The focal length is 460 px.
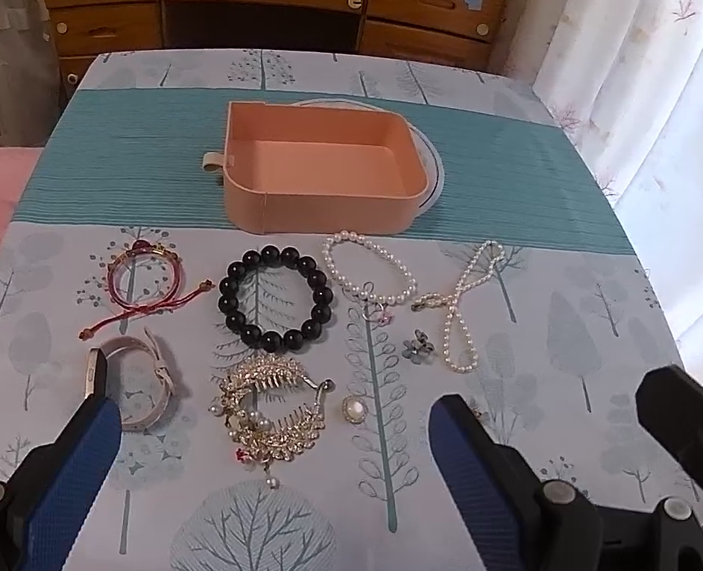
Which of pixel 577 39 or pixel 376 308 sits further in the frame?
pixel 577 39

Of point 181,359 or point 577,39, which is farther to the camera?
point 577,39

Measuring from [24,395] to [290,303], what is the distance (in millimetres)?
216

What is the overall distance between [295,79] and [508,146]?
0.931 ft

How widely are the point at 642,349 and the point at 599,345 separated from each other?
62 mm

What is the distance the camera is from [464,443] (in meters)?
0.10

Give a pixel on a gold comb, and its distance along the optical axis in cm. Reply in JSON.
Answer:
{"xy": [270, 408], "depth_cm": 29.9}

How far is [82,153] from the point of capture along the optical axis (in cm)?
40.6

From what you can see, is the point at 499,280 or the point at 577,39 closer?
the point at 499,280

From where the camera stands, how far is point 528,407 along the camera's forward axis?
33.5 centimetres

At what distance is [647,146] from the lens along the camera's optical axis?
0.59 m

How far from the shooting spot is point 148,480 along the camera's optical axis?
25.3 centimetres

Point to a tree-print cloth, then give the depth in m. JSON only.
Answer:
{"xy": [385, 516], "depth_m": 0.271}

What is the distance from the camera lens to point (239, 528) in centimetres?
25.0

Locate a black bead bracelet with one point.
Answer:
[275,298]

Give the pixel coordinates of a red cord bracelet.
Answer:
[143,282]

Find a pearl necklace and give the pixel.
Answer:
[453,303]

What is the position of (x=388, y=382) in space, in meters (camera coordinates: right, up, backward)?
(0.028, -0.070, -0.327)

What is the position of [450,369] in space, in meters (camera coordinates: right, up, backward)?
(0.077, -0.064, -0.343)

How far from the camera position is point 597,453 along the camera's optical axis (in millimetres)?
320

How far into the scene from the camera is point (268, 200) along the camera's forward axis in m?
0.35

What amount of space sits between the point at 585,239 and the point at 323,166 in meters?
0.30

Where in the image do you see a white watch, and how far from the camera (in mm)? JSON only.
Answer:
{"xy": [136, 382], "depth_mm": 289}
